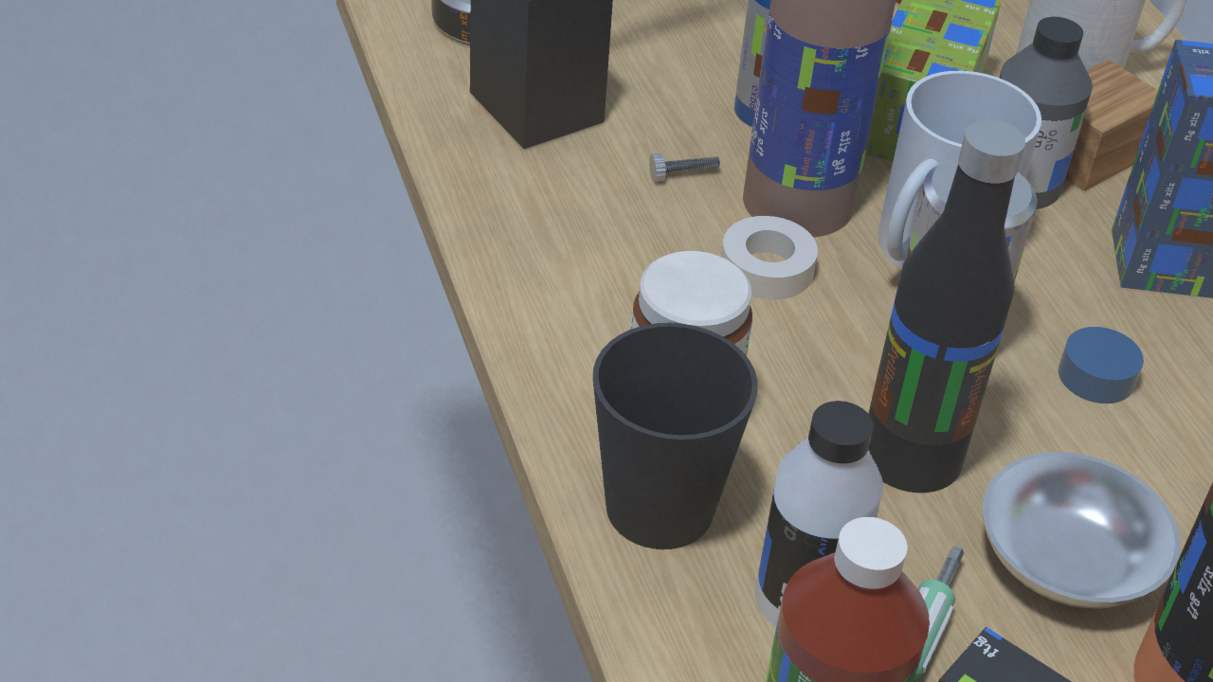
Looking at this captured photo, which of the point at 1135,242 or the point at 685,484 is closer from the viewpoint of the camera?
the point at 685,484

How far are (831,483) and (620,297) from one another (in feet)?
0.958

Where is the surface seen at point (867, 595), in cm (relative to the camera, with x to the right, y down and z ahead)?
(11.4, 11.2, 76.6)

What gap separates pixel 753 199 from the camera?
3.825ft

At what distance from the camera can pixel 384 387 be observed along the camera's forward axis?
2264mm

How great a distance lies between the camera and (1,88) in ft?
8.805

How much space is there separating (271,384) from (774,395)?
4.325 ft

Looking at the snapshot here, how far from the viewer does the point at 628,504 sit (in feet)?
3.075

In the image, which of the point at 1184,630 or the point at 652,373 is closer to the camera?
the point at 1184,630

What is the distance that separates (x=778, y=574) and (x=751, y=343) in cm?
21.9

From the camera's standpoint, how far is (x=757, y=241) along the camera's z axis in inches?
44.92

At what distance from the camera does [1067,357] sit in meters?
1.065

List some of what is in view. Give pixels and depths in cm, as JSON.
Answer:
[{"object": "bolt", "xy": [664, 167], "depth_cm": 118.4}]

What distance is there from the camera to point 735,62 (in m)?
1.308

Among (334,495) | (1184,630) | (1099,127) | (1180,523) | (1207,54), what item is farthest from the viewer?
(334,495)

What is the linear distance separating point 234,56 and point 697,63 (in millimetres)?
1639

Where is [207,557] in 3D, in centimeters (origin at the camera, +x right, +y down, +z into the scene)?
(-46.8, 25.4, 204.5)

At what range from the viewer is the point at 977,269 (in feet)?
2.942
